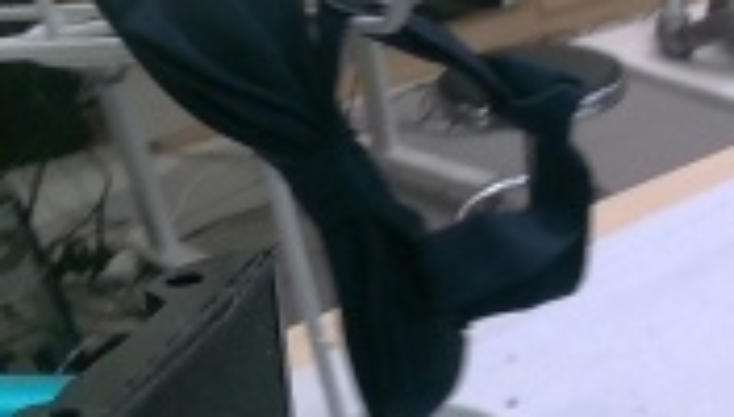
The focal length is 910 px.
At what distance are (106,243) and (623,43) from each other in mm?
1618

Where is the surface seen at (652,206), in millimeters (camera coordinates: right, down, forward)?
(186, -2, 570)

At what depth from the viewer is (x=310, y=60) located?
196 millimetres

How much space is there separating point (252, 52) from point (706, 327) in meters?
0.310

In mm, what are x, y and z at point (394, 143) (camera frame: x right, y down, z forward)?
(75, -153, 2218)

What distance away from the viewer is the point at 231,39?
0.607ft

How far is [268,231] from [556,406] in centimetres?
171.9

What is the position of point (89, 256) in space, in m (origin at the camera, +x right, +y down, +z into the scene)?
(-0.564, 0.105, 2.050)

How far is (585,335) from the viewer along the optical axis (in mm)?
434

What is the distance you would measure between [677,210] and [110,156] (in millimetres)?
2530

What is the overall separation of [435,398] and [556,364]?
22.2 cm

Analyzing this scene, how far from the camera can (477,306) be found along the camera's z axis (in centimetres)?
20.6

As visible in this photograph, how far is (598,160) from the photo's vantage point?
6.975ft

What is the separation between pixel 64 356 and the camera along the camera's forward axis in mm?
1704

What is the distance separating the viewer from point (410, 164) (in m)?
2.145

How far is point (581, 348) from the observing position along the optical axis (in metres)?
0.425

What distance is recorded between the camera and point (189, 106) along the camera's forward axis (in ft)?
0.612
